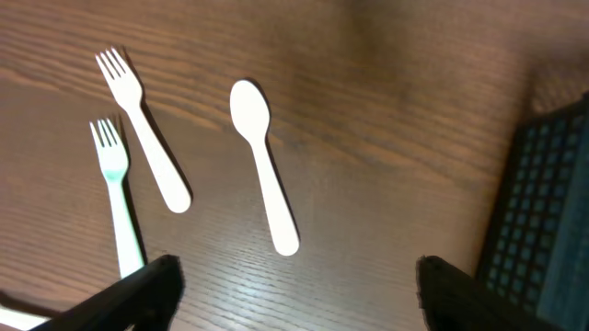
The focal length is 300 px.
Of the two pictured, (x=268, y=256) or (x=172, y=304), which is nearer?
(x=172, y=304)

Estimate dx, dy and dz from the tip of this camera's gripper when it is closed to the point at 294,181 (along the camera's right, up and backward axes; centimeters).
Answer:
(-0.1, 2.0, -18.0)

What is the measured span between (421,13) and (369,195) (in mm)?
178

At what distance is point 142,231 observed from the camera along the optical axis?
0.28m

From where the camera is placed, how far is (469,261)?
0.893 feet

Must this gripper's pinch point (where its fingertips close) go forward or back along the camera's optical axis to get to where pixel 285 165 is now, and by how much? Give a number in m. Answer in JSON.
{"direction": "forward", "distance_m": 0.180}

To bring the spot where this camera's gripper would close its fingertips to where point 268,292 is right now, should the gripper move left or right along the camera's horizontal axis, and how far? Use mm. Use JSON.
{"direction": "left", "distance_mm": 25}

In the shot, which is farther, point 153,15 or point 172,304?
point 153,15

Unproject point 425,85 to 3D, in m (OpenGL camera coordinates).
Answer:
(0.120, 0.076, -0.277)

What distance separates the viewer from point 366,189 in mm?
274

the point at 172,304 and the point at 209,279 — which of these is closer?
the point at 172,304

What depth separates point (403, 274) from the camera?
272 mm

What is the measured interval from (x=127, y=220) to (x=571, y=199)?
337mm

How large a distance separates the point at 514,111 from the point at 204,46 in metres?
0.30

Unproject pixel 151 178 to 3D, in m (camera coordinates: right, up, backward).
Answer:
(-0.135, -0.012, -0.276)

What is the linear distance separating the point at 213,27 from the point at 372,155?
0.19 m

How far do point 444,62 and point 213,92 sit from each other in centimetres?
21.8

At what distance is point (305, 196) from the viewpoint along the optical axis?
0.901 feet

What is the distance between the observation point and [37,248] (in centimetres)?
27.5

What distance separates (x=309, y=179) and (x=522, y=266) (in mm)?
174

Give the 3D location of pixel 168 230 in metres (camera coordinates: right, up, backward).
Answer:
(-0.118, -0.059, -0.274)

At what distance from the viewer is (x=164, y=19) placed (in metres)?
0.28

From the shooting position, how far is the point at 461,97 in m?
0.28

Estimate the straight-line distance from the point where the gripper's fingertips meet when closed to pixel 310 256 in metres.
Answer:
0.18

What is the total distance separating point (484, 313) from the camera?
63 mm
